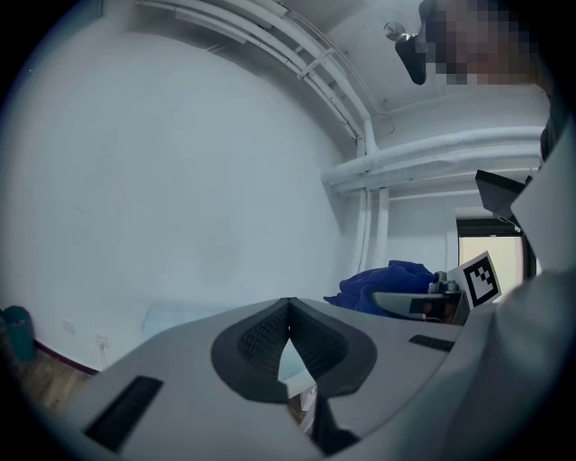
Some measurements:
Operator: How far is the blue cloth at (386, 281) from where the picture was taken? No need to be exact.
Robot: It's roughly 0.16 meters from the lens.
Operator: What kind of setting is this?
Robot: Indoor room with white walls
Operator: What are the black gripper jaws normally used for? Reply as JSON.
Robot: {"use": "grasping and holding objects"}
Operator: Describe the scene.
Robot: A wide-angle view shows a gripper with black jaws in the foreground of a room with plain white walls and exposed white pipes near the ceiling. A bundle of blue fabric lies to the right, near a device with a black-and-white square marker. A person's face, blurred out, is partly visible at the top right.
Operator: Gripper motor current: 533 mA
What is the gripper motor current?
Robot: 533 mA
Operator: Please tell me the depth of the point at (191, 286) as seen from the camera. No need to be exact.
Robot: About 0.62 meters.
